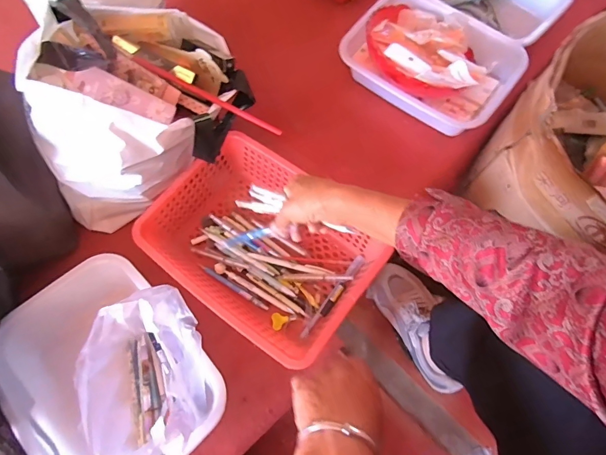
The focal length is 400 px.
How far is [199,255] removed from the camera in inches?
25.36

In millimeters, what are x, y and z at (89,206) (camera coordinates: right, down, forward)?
(-345, -34, 646)

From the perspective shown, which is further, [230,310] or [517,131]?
[517,131]

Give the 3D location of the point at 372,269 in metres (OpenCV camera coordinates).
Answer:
(0.095, 0.058, 0.546)

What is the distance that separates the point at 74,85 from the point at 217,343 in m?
0.397

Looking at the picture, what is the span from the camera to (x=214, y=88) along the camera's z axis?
604 mm

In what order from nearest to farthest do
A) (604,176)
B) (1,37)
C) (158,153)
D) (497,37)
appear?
(158,153), (604,176), (497,37), (1,37)

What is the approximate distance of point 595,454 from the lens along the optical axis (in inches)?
11.55

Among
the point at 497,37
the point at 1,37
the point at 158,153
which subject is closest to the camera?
the point at 158,153

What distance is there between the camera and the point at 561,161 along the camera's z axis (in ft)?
1.730

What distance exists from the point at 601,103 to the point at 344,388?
781 mm

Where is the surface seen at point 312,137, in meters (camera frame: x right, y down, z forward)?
(0.023, -0.217, 0.962)

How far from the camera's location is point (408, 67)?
0.627m

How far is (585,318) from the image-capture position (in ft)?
0.794

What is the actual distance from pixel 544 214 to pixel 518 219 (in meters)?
0.066

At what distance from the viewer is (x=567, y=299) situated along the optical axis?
25.7 cm

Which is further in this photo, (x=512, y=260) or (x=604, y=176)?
(x=604, y=176)

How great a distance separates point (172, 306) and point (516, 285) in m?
0.385

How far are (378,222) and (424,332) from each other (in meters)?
0.361

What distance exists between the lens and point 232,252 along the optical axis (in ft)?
2.055

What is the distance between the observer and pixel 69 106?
462 mm

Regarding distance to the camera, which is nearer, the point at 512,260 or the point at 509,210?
the point at 512,260

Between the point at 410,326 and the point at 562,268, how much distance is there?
440mm
